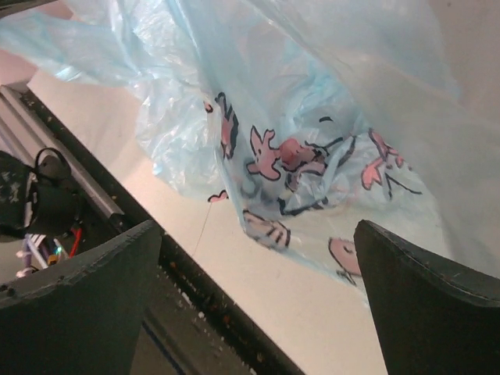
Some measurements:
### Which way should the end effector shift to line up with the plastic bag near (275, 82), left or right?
Right.

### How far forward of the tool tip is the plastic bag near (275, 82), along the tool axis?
14.8 cm.

